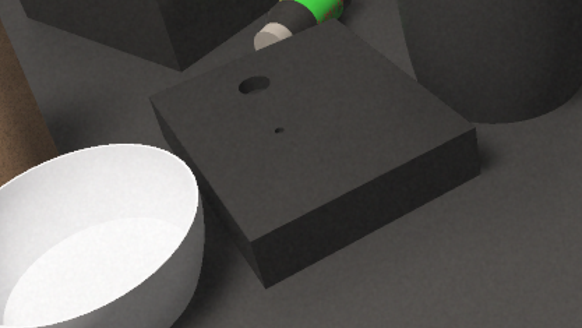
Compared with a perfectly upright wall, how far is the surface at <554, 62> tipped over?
about 4 degrees
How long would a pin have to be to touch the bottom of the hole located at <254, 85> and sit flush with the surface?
about 11 mm
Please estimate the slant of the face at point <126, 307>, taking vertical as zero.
about 6 degrees
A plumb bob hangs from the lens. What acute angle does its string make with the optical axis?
about 52 degrees
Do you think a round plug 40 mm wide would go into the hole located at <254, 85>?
no
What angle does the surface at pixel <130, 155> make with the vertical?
about 5 degrees
